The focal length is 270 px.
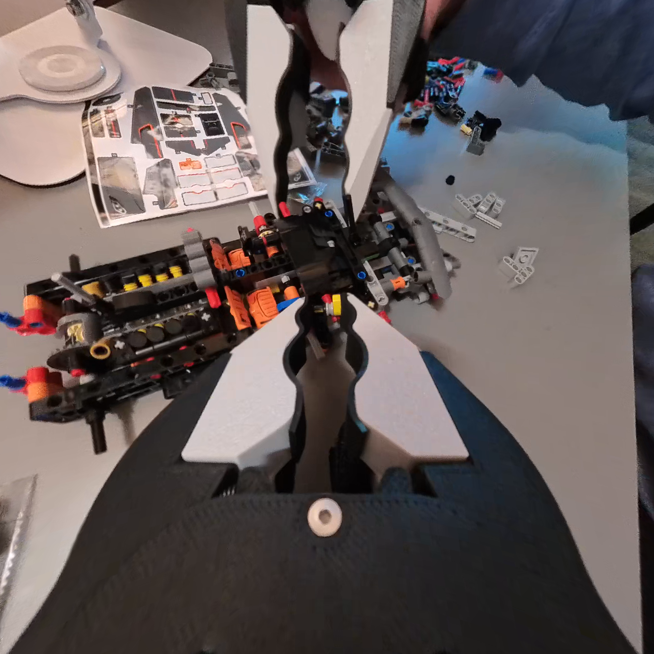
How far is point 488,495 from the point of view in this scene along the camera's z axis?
0.183 ft

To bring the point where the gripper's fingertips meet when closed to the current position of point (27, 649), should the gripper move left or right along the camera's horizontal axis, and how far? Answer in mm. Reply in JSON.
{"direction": "left", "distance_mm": 43}

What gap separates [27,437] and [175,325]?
0.095 m

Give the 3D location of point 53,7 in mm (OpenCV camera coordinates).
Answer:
(-282, -330, 283)

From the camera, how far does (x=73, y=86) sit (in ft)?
0.747

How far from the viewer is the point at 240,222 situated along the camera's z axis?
0.206m

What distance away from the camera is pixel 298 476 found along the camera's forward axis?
14.7 centimetres

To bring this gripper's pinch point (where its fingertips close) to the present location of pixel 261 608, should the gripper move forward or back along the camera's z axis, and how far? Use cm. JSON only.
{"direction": "back", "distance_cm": 11.2}

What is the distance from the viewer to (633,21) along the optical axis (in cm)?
18.9

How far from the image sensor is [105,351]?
135mm

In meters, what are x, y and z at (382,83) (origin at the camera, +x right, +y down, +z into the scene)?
(0.027, -0.121, 0.136)

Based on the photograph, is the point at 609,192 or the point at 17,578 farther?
the point at 609,192

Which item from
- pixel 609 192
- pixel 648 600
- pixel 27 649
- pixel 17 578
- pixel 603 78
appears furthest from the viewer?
pixel 609 192

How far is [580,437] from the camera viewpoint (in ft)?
0.565

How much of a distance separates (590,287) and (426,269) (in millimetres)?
155

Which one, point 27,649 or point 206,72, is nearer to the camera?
point 27,649

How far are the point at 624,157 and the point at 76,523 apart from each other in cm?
54.8

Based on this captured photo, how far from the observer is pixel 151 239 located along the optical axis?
191 mm

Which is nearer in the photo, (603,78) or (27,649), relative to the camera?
(27,649)

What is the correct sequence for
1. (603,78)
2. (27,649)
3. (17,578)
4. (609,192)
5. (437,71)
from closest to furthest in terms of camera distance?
(27,649) → (17,578) → (603,78) → (609,192) → (437,71)

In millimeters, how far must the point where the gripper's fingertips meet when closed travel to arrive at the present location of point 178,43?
341

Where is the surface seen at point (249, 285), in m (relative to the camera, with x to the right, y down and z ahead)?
(-0.044, -0.023, 0.154)

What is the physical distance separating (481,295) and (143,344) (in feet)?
0.722

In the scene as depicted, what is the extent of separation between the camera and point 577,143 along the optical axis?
0.299 m

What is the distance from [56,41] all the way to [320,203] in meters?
0.323

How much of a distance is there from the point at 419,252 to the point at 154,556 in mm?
183

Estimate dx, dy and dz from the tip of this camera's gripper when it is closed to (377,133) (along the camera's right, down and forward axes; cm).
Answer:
(2.7, -8.8, -0.5)
